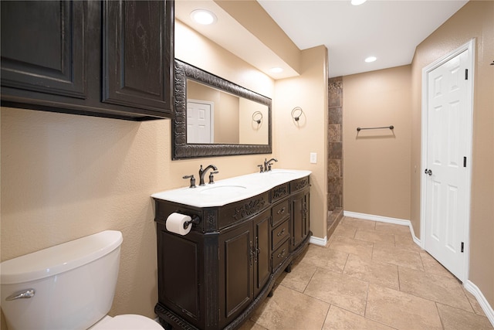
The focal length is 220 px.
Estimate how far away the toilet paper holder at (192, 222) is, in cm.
126.8
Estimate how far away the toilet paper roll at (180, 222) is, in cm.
122.9
